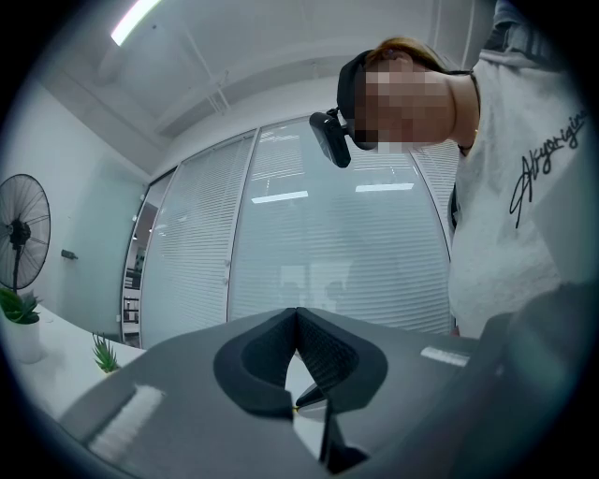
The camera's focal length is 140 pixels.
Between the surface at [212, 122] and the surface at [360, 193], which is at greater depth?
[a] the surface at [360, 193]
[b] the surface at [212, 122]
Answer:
b
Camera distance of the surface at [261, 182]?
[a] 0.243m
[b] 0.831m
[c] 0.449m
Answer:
b
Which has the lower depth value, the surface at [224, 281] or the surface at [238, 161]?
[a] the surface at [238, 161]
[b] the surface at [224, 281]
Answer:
b
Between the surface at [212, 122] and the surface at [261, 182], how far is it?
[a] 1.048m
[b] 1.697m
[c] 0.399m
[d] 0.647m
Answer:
b
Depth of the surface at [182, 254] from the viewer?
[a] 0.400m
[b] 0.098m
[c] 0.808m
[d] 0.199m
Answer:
c
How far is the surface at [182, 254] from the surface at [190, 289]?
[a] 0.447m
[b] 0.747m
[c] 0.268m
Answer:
c
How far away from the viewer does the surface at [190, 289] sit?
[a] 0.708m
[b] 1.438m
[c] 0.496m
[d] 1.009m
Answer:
a
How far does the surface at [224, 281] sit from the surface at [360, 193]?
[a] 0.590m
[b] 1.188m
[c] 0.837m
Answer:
c
